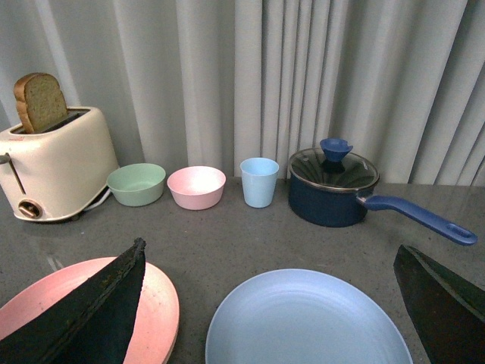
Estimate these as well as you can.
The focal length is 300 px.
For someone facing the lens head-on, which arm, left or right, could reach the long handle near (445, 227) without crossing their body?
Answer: left
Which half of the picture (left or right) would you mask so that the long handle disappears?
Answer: right
